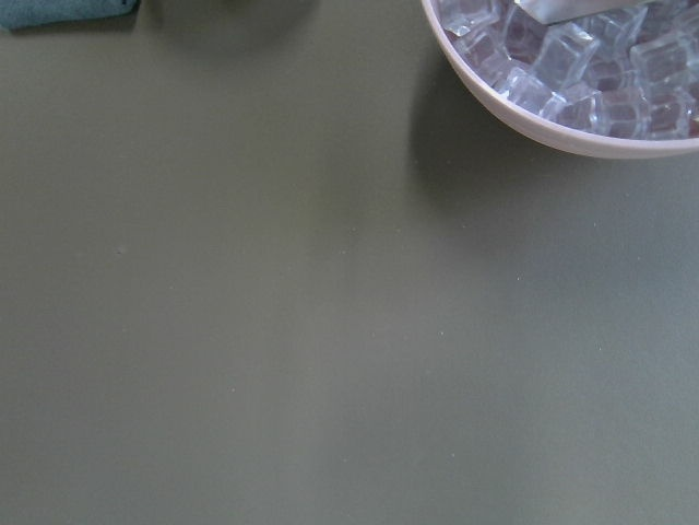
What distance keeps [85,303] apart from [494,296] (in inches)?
10.92

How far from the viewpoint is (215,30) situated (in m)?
0.355

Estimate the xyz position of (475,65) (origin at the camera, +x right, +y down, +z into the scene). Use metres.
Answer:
(0.063, -0.099, 0.257)

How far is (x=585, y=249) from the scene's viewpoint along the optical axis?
289mm

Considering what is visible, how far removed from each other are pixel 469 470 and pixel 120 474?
228 millimetres

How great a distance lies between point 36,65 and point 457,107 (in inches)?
12.60

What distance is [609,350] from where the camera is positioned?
0.281 m

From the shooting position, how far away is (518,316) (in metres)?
0.293

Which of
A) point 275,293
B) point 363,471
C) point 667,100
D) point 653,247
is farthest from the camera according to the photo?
point 275,293

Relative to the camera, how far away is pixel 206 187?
34.5cm

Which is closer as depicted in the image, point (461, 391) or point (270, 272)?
point (461, 391)

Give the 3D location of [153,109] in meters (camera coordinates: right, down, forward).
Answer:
(-0.141, -0.108, 0.360)

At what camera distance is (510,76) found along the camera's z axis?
0.253 metres

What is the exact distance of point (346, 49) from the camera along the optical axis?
33.3cm

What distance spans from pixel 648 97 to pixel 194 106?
27.7cm

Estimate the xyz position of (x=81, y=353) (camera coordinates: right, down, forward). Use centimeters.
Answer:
(-18.8, 6.5, 35.2)

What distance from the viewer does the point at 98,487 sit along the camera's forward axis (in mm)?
339

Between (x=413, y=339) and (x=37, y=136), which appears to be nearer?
(x=413, y=339)

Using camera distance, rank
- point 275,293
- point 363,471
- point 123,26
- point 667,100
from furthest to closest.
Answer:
point 123,26
point 275,293
point 363,471
point 667,100

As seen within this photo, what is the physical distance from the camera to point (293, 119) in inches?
13.23

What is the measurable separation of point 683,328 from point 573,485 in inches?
4.10
